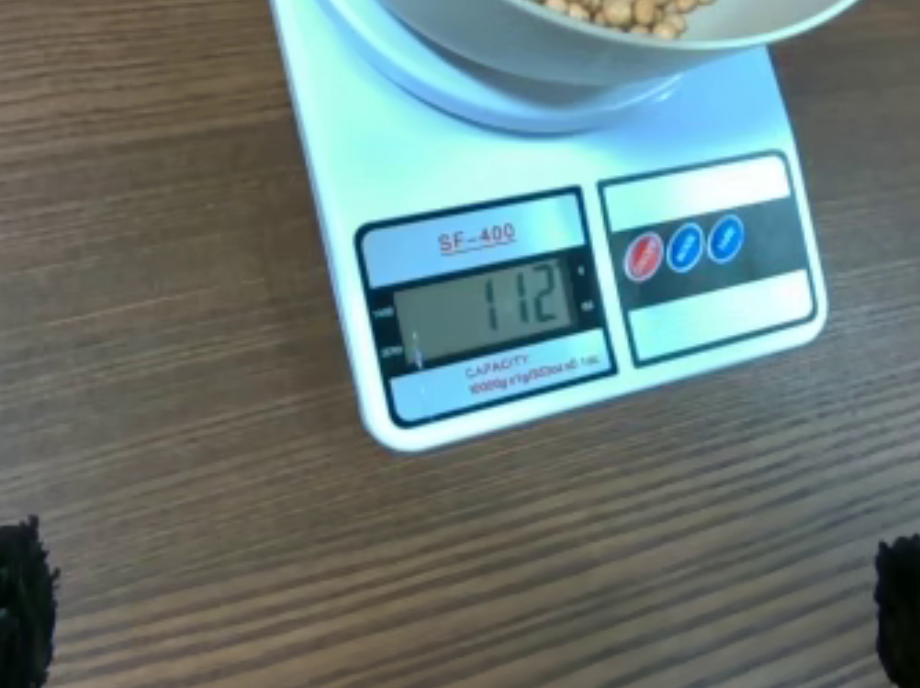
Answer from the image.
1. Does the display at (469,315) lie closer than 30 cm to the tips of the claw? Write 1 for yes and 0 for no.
1
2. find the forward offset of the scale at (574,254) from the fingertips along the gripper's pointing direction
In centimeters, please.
16 cm along the approach axis.
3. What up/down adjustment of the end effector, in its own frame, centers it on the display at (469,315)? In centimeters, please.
Go 5 cm down.
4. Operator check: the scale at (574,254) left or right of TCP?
Pretty sure it's right.
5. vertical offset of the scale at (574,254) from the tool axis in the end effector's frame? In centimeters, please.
Move the gripper 4 cm down.
